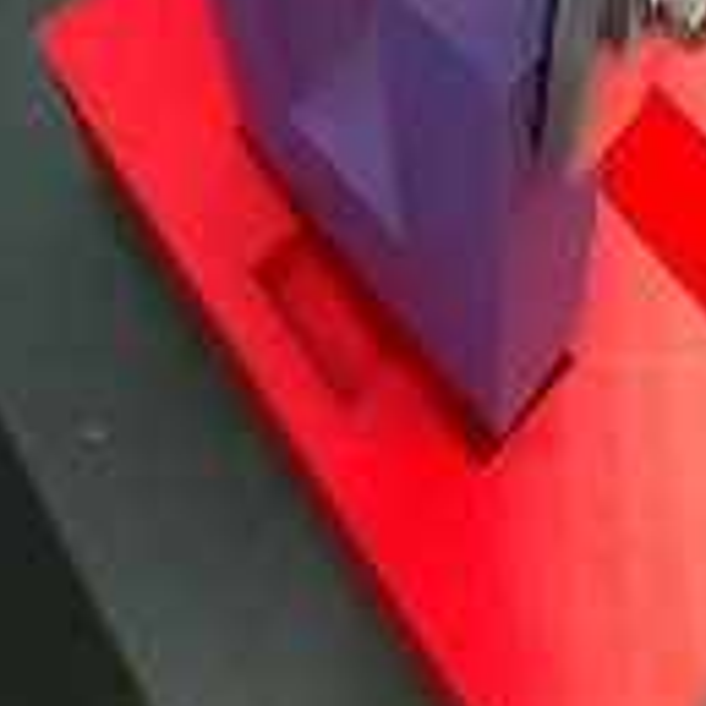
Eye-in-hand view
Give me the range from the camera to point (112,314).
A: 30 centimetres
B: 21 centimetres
A
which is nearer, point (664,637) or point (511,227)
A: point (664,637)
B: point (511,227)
B
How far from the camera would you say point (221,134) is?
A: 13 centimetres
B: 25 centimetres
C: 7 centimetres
B
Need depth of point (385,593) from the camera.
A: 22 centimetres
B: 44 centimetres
A
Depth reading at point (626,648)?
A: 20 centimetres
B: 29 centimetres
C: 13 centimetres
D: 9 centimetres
A
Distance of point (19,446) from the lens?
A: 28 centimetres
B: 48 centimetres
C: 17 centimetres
A
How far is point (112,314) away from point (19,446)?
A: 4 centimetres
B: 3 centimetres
A
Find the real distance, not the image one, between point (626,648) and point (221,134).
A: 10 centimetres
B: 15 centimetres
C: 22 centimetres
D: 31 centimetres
B
